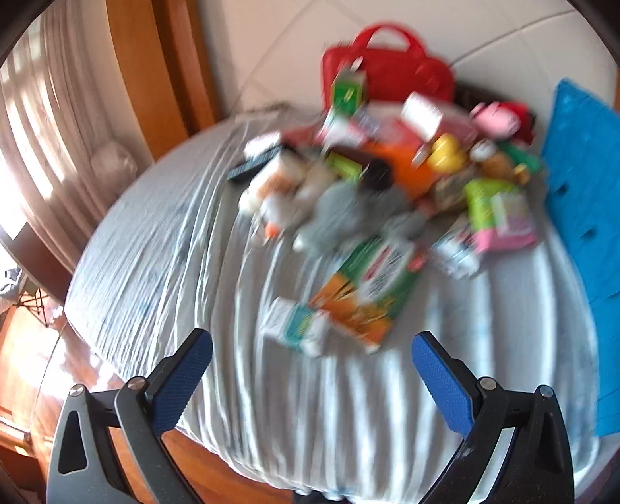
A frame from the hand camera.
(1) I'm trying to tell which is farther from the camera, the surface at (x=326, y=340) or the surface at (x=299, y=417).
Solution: the surface at (x=326, y=340)
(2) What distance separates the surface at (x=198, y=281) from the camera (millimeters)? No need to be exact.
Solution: 290mm
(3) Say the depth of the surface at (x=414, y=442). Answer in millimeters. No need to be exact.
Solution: 153mm
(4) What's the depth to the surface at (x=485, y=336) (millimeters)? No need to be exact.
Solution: 206mm
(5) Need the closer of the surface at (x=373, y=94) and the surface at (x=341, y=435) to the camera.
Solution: the surface at (x=341, y=435)
